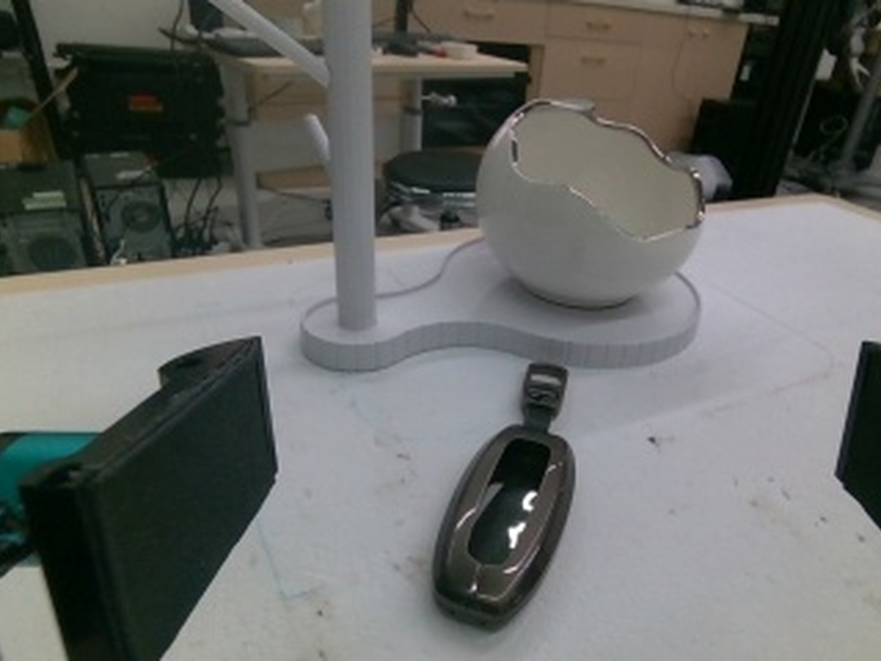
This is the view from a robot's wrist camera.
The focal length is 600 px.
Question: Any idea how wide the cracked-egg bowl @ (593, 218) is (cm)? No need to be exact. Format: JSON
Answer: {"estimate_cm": 13}

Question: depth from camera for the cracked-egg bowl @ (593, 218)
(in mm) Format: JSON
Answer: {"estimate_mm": 301}

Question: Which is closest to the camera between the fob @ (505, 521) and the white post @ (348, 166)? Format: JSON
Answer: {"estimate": "fob"}

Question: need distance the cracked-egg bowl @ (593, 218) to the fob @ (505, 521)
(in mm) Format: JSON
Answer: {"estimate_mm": 163}

